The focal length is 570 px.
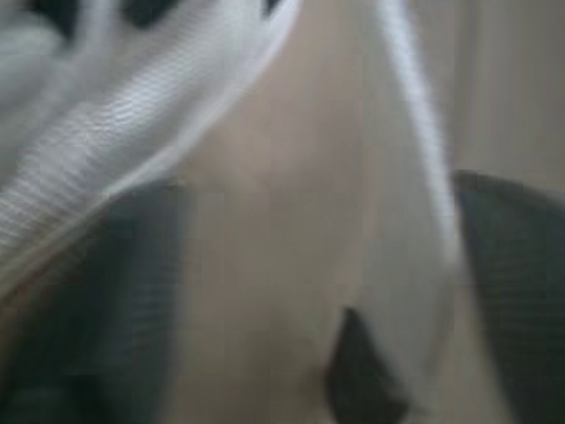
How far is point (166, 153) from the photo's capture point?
10.3 centimetres

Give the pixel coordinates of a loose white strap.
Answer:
[406,184]

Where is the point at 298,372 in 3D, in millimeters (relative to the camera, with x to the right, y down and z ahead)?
(3, 30, 111)

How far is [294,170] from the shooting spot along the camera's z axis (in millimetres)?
123

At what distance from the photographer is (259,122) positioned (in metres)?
0.12

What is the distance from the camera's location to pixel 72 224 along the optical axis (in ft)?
0.28

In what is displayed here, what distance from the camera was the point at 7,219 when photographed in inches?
3.21

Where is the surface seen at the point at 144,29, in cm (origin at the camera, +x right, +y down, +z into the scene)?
(-2.1, -2.8, 8.3)

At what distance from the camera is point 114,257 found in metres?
0.07

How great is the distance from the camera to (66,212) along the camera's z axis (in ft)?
0.28

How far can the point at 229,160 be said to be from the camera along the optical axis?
0.398 ft
